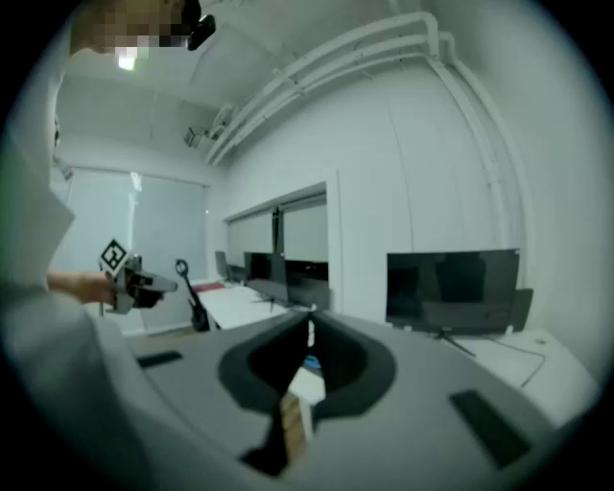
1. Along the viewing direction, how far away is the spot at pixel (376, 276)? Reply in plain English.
I'd estimate 87.8 centimeters.
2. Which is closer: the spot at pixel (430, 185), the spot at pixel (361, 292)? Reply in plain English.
It's the spot at pixel (430, 185).
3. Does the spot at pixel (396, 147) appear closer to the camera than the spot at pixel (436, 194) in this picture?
No
